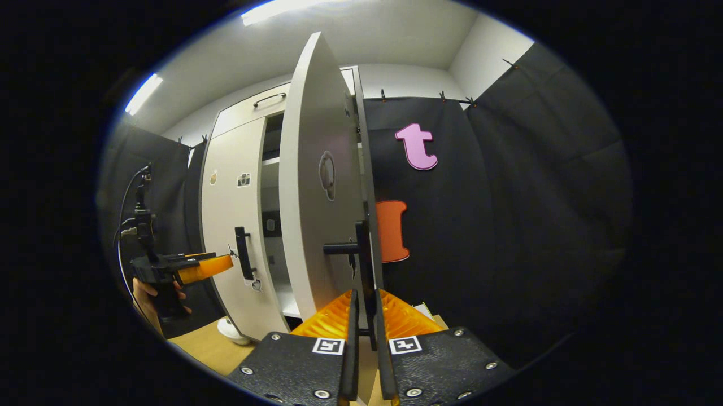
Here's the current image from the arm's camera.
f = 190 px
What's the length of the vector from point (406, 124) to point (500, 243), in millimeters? About 802 millimeters apart.
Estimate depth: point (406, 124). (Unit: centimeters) 78.5 centimeters from the camera.
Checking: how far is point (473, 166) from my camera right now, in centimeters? Maybe 72.7 centimeters.
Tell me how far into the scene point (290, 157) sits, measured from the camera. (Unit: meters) 0.106 meters, roughly.
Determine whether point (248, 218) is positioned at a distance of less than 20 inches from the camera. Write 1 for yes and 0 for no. 1
